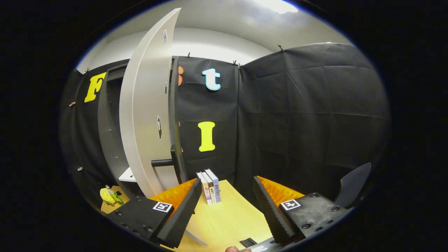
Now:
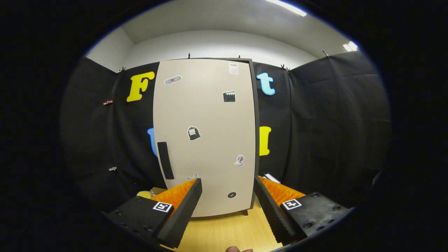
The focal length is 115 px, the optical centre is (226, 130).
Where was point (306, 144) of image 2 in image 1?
[253, 138]
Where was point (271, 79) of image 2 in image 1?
[217, 75]
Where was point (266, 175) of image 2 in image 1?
[206, 171]
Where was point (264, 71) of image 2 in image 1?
[211, 67]
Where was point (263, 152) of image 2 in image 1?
[207, 148]
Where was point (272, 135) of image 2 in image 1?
[216, 131]
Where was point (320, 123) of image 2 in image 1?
[267, 117]
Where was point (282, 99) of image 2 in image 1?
[229, 94]
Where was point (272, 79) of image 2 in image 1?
[220, 75]
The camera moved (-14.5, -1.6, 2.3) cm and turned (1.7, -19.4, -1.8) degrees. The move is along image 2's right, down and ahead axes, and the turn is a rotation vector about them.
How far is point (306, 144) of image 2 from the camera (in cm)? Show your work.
Match in image 1: (253, 138)
Lens distortion: too large to triangulate
Depth ≈ 79.3 cm
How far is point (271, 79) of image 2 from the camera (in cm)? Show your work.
Match in image 1: (217, 75)
Lens distortion: too large to triangulate
Depth ≈ 88.0 cm
